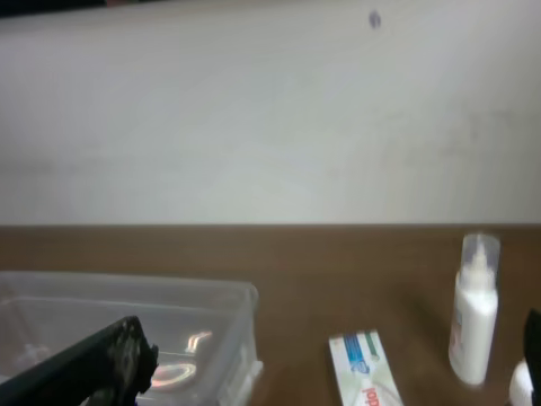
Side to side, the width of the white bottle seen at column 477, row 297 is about 1.4 inches.
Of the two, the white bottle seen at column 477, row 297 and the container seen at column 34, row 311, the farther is the container.
